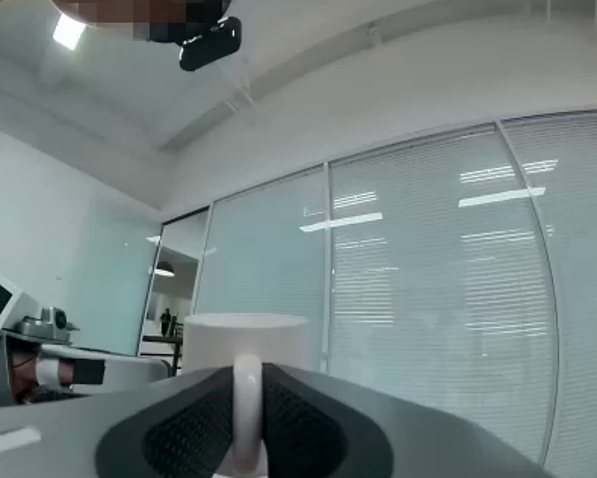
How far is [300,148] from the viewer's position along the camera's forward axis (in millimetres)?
2018

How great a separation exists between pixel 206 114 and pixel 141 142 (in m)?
1.104

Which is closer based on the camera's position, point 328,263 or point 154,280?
point 328,263

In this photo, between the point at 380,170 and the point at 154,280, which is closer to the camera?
the point at 380,170

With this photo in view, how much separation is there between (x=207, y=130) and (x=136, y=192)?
1387 millimetres

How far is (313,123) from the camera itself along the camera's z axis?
205.8cm

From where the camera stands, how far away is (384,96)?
70.10 inches

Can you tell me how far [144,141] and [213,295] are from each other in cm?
275.1

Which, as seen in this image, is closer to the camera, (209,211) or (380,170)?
(380,170)

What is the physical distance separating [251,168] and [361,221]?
4.249 feet

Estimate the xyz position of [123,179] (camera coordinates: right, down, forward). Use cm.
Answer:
(-232.3, -86.8, 249.8)

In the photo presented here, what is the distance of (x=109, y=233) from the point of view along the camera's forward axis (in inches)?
87.23

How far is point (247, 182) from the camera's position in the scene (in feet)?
7.155

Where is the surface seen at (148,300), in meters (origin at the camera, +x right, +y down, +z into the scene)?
(-1.924, 0.784, 2.485)

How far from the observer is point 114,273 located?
7.182 feet

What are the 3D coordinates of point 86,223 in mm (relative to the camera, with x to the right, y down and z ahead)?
(-2444, -243, 1985)

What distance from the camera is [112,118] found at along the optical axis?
244.4 cm

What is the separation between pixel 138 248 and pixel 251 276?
187.4cm

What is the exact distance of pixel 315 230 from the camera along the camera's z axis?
166.0 cm

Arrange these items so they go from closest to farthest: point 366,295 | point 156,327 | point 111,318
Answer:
point 366,295, point 111,318, point 156,327

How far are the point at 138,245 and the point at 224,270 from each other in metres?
1.557

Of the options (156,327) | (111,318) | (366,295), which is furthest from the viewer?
(156,327)

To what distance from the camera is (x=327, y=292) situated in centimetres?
144.5
